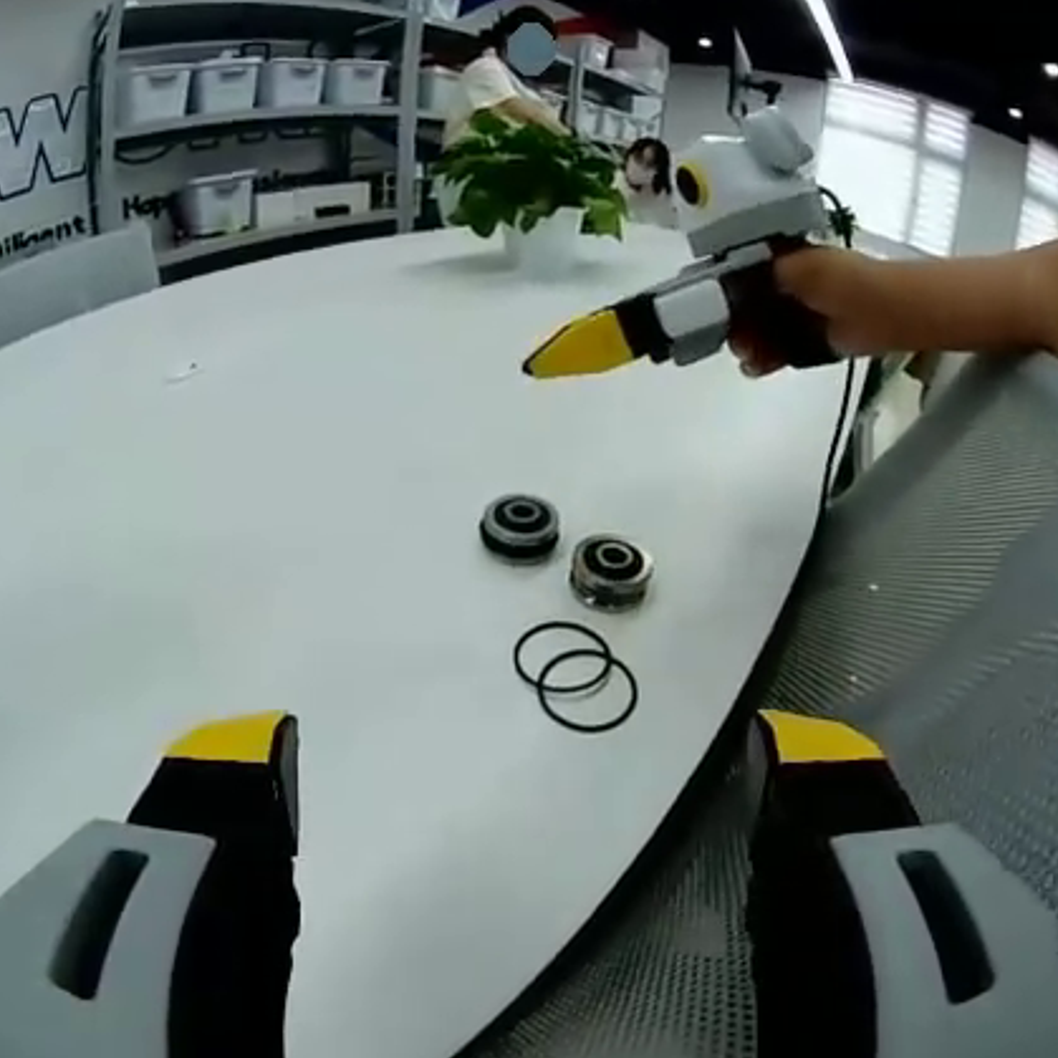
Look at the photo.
<question>gripper aperture needed for the wheels located at (x=523, y=531) (centimeters)?</question>
<answer>4 centimetres.</answer>
<question>Give the depth of the wheels located at (x=523, y=531) relative to the camera. Use centimeters.</question>
<answer>29 centimetres.</answer>
